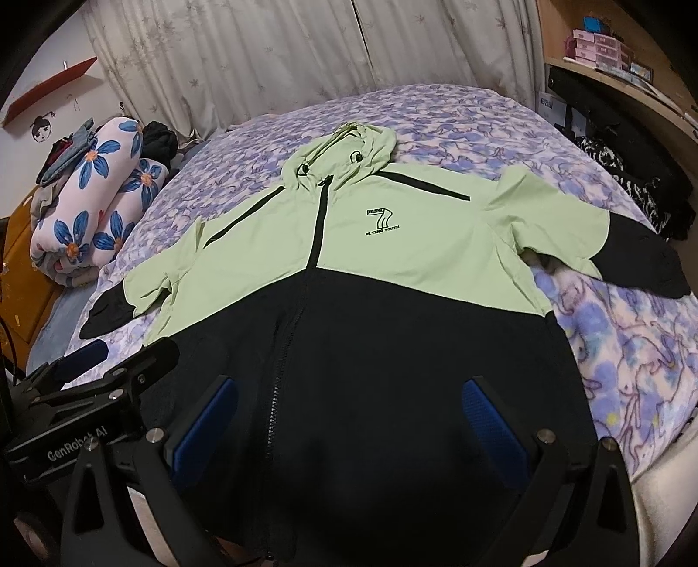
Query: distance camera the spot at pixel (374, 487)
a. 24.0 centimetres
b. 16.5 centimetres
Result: b.
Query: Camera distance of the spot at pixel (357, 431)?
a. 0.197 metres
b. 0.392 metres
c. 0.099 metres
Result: a.
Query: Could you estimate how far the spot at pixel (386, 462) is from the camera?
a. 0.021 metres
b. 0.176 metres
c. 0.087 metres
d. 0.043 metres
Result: b.
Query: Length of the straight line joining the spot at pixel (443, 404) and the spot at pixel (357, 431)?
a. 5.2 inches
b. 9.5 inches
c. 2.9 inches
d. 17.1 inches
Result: c.
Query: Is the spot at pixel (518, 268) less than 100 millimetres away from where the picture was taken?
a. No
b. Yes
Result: a.
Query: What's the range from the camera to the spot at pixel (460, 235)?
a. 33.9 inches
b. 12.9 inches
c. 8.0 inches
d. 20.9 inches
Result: b.
